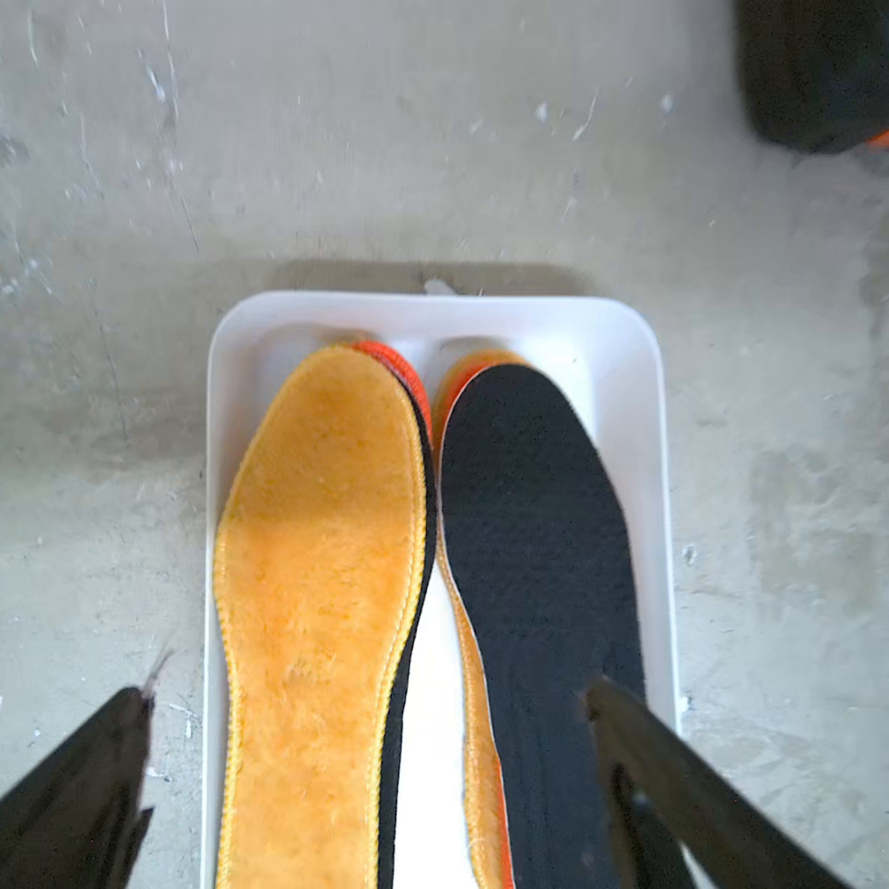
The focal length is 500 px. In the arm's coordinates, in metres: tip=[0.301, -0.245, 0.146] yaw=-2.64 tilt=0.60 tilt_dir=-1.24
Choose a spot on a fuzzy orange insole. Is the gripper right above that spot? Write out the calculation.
Fuzzy orange insole: pixel (318, 554)
Going straight down, the gripper lands at: (349, 608)
Offset right in the image ≈ -0.011 m
Offset up in the image ≈ 0.019 m
Image right, in the arm's axes = (cos(yaw), sin(yaw)) = (cos(-2.64), sin(-2.64)) = (-0.877, -0.481)
Image up, in the arm's axes = (-sin(yaw), cos(yaw)) = (0.481, -0.877)
Move = offset right × image right + offset up × image up = -0.011 × (-0.877, -0.481) + 0.019 × (0.481, -0.877) = (0.019, -0.011) m
Goal = tip + move = (0.301, -0.245) + (0.019, -0.011) = (0.320, -0.256) m
Length of the move = √(0.019² + (-0.011)²) = 0.022 m
Lined up (within 0.02 m)? 0.022 ≥ 0.02, so no
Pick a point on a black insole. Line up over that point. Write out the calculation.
Black insole: pixel (533, 539)
Going straight down, the gripper lands at: (349, 608)
Offset right in the image ≈ 0.079 m
Offset up in the image ≈ 0.023 m
Image right, in the arm's axes = (cos(yaw), sin(yaw)) = (cos(-2.64), sin(-2.64)) = (-0.877, -0.481)
Image up, in the arm's axes = (-sin(yaw), cos(yaw)) = (0.481, -0.877)
Move = offset right × image right + offset up × image up = 0.079 × (-0.877, -0.481) + 0.023 × (0.481, -0.877) = (-0.058, -0.058) m
Goal = tip + move = (0.301, -0.245) + (-0.058, -0.058) = (0.243, -0.303) m
Length of the move = √((-0.058)² + (-0.058)²) = 0.082 m
Already lined up (within 0.02 m)? 0.082 ≥ 0.02, so no
